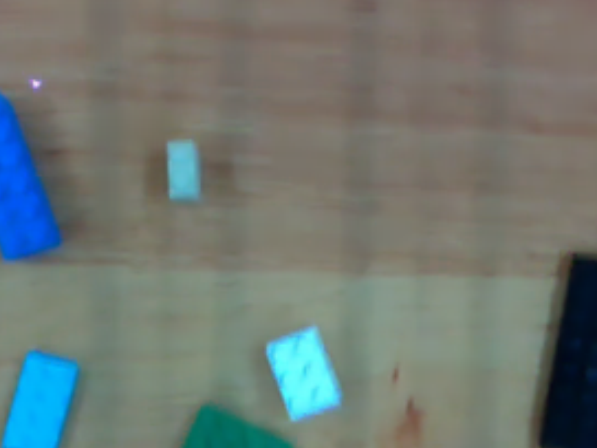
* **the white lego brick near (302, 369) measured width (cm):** 1.7
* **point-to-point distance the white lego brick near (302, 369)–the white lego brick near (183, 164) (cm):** 7.3
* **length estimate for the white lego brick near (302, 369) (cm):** 2.6
